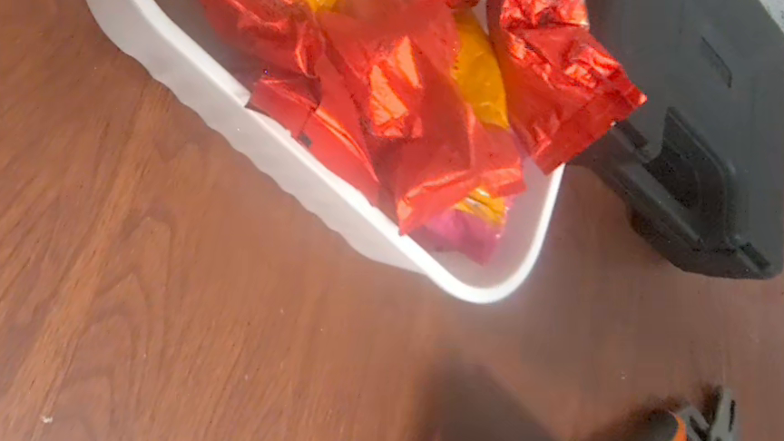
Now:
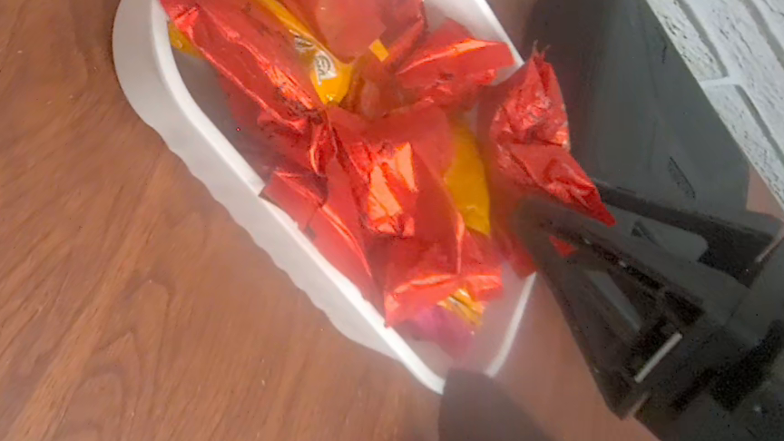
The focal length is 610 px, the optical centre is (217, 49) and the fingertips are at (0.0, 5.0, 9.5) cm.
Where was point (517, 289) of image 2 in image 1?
[542, 186]
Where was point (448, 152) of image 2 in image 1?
[452, 43]
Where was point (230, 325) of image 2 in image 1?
[241, 256]
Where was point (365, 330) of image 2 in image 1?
[383, 247]
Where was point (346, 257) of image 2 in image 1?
[349, 164]
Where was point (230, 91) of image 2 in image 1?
[206, 0]
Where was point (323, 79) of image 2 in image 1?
out of view
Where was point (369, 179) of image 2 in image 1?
[369, 80]
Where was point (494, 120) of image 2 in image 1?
[503, 7]
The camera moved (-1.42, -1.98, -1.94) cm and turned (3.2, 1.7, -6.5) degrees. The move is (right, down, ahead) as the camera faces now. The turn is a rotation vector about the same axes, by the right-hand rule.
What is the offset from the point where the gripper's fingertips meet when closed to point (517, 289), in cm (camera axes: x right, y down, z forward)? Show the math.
Same point in image 1: (542, 186)
Lens distortion: small, but non-square pixels can throw off triangulation
Depth by eye ~ 29.9 cm
Right of the camera ~ 14.7 cm
Down from the camera ~ 11.0 cm
Offset = (right, down, depth) - fingertips = (14.7, 11.0, 29.9) - (0.0, 5.0, 9.5) = (14.7, 6.0, 20.4) cm
Between the fingers? no
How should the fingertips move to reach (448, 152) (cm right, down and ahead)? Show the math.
Same point in image 1: (452, 43)
Lens distortion: small, but non-square pixels can throw off triangulation
Depth by eye ~ 25.9 cm
Right of the camera ~ 9.8 cm
Down from the camera ~ 4.1 cm
Offset = (right, down, depth) - fingertips = (9.8, 4.1, 25.9) - (0.0, 5.0, 9.5) = (9.8, -0.9, 16.4) cm
Between the fingers? no
